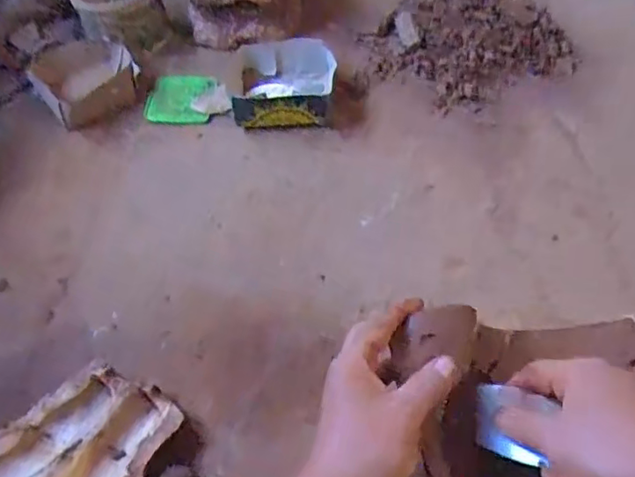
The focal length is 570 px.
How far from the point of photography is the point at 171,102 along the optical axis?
1128 millimetres

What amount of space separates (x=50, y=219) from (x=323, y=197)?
1.535 ft

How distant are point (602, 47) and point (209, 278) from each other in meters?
0.876

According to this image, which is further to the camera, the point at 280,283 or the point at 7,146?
the point at 7,146

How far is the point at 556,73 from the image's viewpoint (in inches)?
43.87

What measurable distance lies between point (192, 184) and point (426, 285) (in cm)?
45.1

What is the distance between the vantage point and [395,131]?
3.574 ft

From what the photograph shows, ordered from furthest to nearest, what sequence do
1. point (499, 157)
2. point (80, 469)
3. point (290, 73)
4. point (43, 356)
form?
point (290, 73)
point (499, 157)
point (43, 356)
point (80, 469)

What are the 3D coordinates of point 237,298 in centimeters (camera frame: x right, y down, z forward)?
(-12.5, 9.5, 90.2)

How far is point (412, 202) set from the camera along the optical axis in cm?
98.2

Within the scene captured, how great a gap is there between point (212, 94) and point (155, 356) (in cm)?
54.4

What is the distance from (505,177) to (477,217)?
102 mm

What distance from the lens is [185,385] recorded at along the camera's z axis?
0.838 metres

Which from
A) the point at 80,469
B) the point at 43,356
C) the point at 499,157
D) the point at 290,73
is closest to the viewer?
the point at 80,469

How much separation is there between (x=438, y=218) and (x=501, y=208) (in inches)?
4.35

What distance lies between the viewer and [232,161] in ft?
3.500

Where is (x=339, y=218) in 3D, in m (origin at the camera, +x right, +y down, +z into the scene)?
(0.037, -0.033, 0.950)

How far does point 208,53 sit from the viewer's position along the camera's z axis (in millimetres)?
1237

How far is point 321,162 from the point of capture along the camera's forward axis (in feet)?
3.419

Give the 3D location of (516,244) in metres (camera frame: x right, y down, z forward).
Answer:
(0.327, 0.009, 0.943)

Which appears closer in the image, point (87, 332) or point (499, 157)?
point (87, 332)

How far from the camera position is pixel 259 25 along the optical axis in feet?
4.035

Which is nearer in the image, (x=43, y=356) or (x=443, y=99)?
(x=43, y=356)
